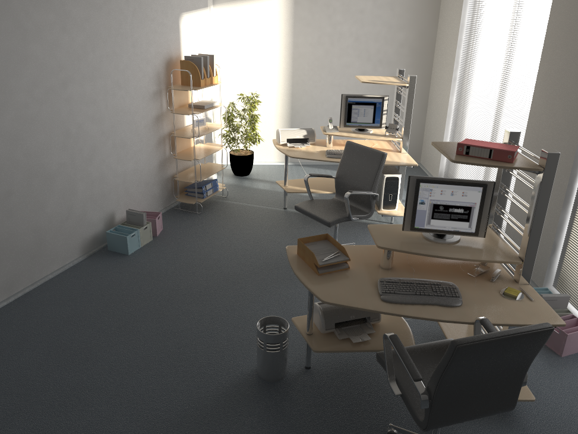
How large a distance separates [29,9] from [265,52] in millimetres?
3604

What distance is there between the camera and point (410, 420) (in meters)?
3.16

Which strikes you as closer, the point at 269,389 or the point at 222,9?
the point at 269,389

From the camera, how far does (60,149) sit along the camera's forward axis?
4.43 meters

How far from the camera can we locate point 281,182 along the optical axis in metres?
6.15

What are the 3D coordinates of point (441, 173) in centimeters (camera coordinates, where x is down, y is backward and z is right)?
(-59, -705, 204)

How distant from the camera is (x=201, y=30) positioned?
603 centimetres

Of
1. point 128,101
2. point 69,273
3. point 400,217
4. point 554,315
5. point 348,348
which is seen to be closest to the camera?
point 554,315

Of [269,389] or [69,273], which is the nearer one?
[269,389]

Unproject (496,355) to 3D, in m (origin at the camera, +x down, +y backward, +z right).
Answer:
(0.60, -2.27, 0.89)

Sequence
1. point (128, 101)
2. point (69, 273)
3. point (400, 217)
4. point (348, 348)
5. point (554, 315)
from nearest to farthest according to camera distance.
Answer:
point (554, 315)
point (348, 348)
point (69, 273)
point (128, 101)
point (400, 217)

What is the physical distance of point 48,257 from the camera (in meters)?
4.53

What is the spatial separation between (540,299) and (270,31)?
5.17m

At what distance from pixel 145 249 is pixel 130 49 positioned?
6.27 ft

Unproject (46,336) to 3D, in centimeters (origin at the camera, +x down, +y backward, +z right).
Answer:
(86, -381, -175)

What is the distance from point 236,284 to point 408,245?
5.83 feet

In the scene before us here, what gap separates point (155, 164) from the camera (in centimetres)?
569

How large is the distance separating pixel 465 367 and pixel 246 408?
1486 mm

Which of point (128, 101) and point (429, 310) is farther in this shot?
point (128, 101)

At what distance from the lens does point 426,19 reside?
7.02 meters

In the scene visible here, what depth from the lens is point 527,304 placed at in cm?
302

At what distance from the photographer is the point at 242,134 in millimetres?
7491

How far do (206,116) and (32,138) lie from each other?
2592 millimetres
